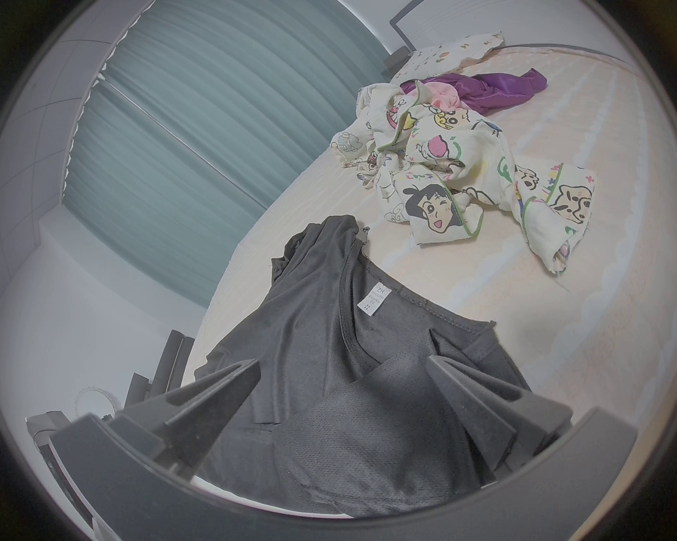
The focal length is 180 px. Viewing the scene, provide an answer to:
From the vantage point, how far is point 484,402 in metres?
0.044

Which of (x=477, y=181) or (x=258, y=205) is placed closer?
(x=477, y=181)

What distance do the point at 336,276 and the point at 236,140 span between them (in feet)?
5.311

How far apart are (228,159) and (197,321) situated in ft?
6.490

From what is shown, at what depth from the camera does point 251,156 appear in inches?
49.19

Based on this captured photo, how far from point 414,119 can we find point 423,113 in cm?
1.2

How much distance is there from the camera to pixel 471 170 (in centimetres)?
12.6

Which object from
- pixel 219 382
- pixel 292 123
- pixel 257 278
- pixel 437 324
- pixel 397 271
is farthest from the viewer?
pixel 292 123

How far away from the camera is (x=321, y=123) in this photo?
3.940 ft

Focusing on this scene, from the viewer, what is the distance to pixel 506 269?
0.105 m

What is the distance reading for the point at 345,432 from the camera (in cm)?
9.3

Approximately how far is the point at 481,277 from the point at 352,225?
16.3 centimetres

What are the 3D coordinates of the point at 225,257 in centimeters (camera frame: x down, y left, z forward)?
(-14.5, 122.3, 179.4)

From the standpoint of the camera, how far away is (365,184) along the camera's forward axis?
0.314 metres

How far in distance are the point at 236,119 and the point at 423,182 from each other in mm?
1652

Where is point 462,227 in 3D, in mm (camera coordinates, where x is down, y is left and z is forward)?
(-34, -97, 124)

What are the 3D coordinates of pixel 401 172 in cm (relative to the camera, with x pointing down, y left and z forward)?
(-9.9, -6.4, 16.7)

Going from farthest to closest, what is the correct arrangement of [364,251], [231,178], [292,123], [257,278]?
[231,178]
[292,123]
[257,278]
[364,251]

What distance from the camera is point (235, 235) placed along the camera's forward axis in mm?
1662

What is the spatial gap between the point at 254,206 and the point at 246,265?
1.087m

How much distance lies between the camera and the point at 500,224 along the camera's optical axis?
0.123 meters

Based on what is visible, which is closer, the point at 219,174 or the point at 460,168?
the point at 460,168

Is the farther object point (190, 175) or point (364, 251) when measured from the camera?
point (190, 175)
